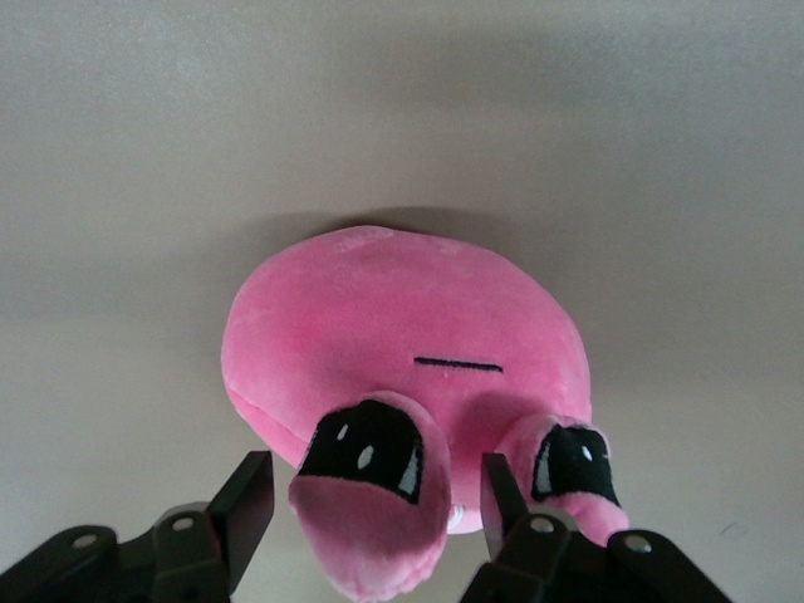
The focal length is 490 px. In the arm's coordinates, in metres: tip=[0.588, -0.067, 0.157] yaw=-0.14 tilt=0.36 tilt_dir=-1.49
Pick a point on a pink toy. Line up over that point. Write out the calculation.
Pink toy: at (392, 357)
Going straight down, the gripper lands at: (375, 490)
Error right in the picture ≈ 0.009 m
Error up in the picture ≈ 0.029 m
Picture right, in the arm's axes = (cos(yaw), sin(yaw)) = (cos(-0.14), sin(-0.14)) = (0.990, -0.140)
Picture up, in the arm's axes = (-sin(yaw), cos(yaw)) = (0.140, 0.990)
Move = error right · picture right + error up · picture up = 0.009 · (0.990, -0.140) + 0.029 · (0.140, 0.990) = (0.013, 0.027) m
New position = tip + move = (0.588, -0.067) + (0.013, 0.027) = (0.601, -0.040) m
Distance to move = √(0.013² + 0.027²) = 0.030 m
Lined up before moving (within 0.02 m)? 0.030 ≥ 0.02, so no
